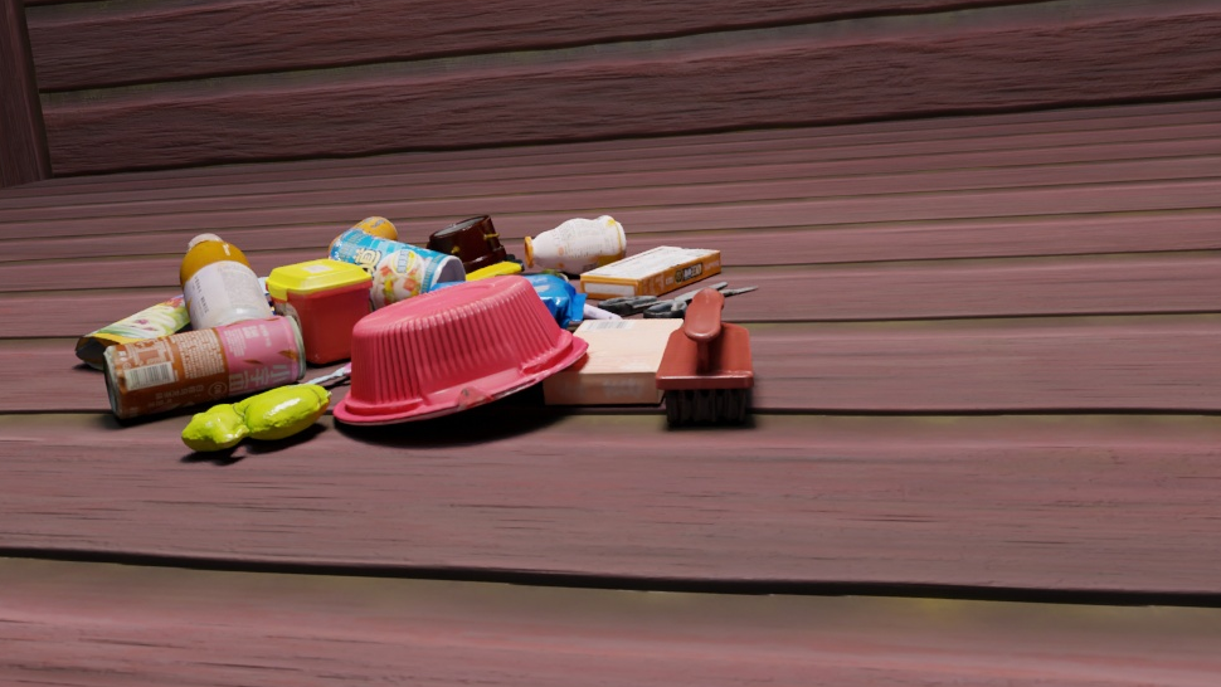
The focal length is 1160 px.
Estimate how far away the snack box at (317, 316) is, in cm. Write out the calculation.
Edges: (265, 283), (372, 283)
Physical size across the view ≈ 9.4 cm
Apparent size = 372 - 265 = 107 px
Depth = focal length * physical size / apparent size = 1160 * 9.4 / 107 = 101.9 cm
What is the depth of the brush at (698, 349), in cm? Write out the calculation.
Edges: (704, 288), (704, 425)
Physical size across the view ≈ 9.6 cm
Apparent size = 425 - 288 = 137 px
Depth = focal length * physical size / apparent size = 1160 * 9.6 / 137 = 81.3 cm
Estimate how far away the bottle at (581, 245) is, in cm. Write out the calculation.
Edges: (525, 263), (623, 227)
Physical size across the view ≈ 11.6 cm
Apparent size = sqrt((623 - 525)^2 + (263 - 227)^2) = 104 px
Depth = focal length * physical size / apparent size = 1160 * 11.6 / 104 = 129.4 cm
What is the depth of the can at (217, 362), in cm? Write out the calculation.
Edges: (105, 385), (303, 345)
Physical size across the view ≈ 15.9 cm
Apparent size = sqrt((303 - 105)^2 + (385 - 345)^2) = 202 px
Depth = focal length * physical size / apparent size = 1160 * 15.9 / 202 = 91.3 cm
